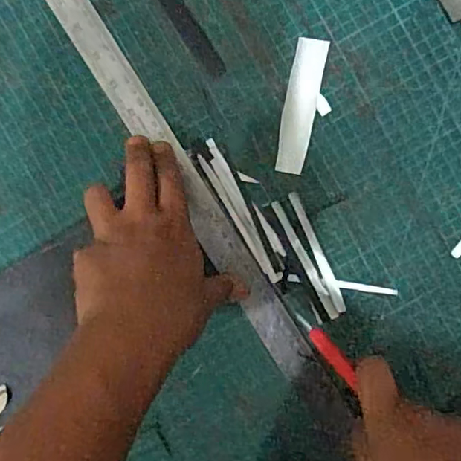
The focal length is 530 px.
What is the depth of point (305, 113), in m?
0.398
